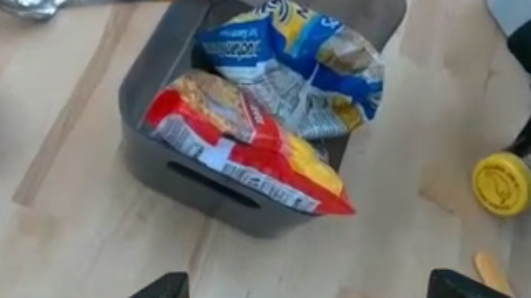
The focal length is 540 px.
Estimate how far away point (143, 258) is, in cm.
34.2
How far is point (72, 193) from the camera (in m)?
0.34
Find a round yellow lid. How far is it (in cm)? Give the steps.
Location: (503, 178)
Opposite edges: (490, 157), (519, 214)
Size in pixels = sqrt((519 - 490)^2 + (214 - 157)^2) = 64 px
Physical size: about 4.8 cm
Distance from the camera = focal length * physical size / size in pixels = 540 * 4.8 / 64 = 40.5 cm
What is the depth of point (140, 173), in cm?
34.4
